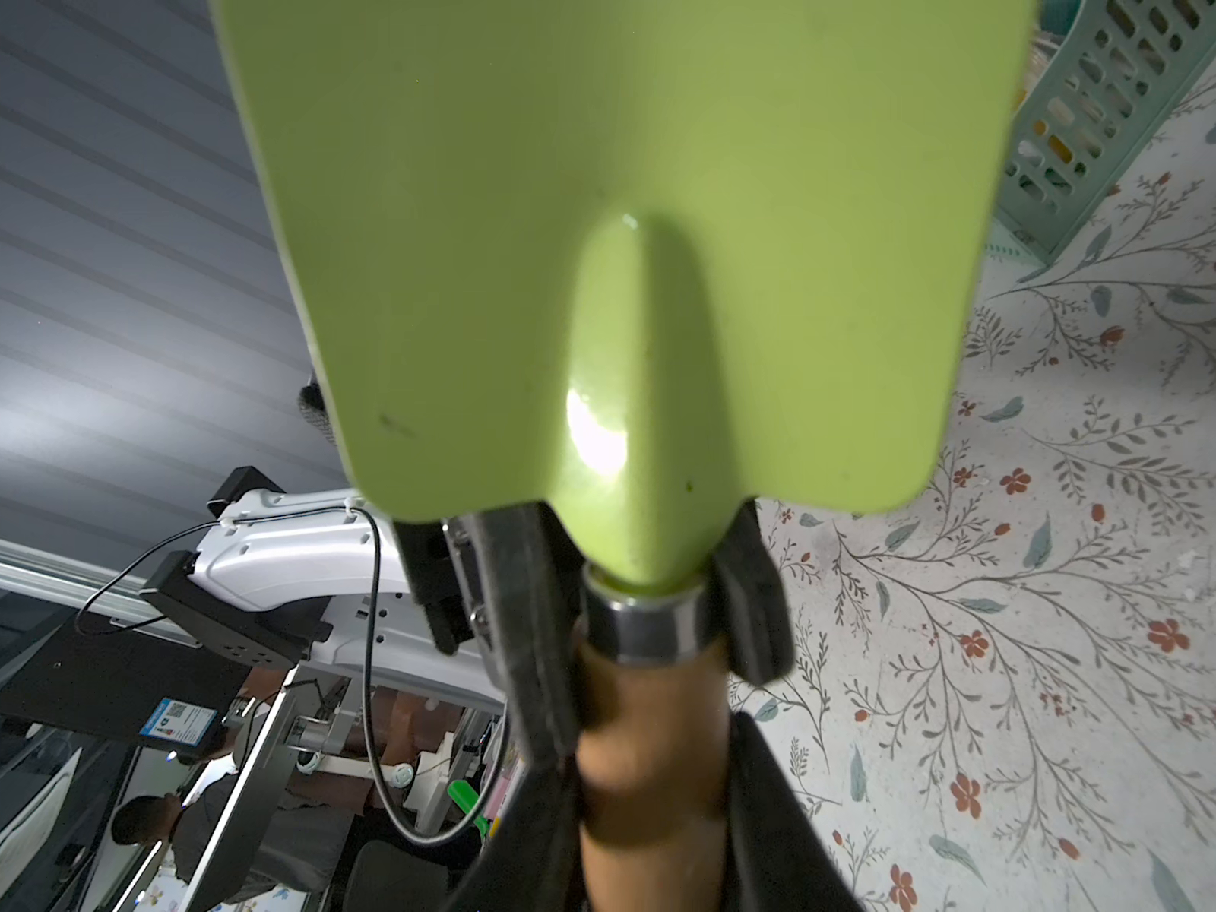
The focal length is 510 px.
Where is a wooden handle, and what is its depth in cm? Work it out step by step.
Position in the image: (644, 748)
Edge pixels: (580, 774), (726, 774)
Apparent span = 726 - 580 = 146 px
Real span: about 2.1 cm
Distance from the camera = focal length * real span / apparent span = 510 * 2.1 / 146 = 7.3 cm
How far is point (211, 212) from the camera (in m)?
0.661
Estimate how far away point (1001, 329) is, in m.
0.369
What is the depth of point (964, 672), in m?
0.303
